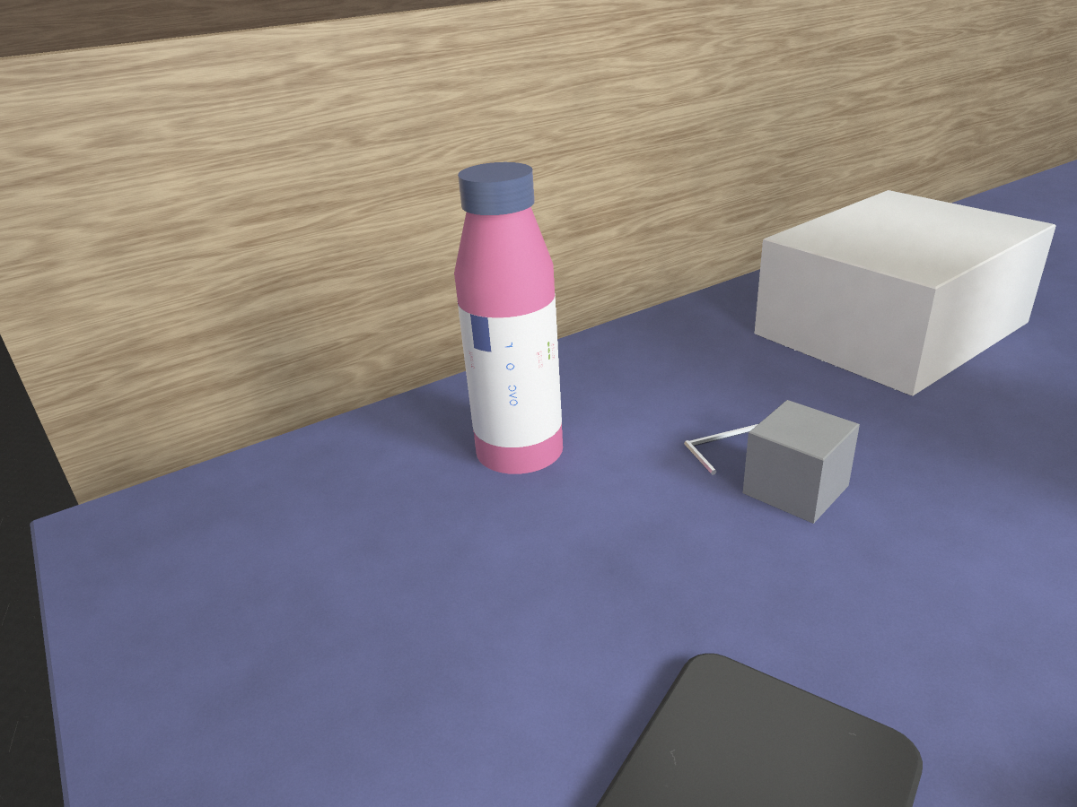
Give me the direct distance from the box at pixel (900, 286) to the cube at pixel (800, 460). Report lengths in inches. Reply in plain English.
The segment joining the box at pixel (900, 286) and the cube at pixel (800, 460) has a length of 5.1 in.
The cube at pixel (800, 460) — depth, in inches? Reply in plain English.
The depth of the cube at pixel (800, 460) is 12.4 in.
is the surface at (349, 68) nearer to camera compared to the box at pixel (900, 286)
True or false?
False.
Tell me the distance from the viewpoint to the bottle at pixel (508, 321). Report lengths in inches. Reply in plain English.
The bottle at pixel (508, 321) is at a depth of 12.8 in.
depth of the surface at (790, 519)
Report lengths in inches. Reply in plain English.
The range from the camera to the surface at (790, 519) is 12.9 in.
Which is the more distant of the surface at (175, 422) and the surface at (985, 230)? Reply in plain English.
In this photo, of the surface at (175, 422) and the surface at (985, 230), the more distant one is the surface at (175, 422).
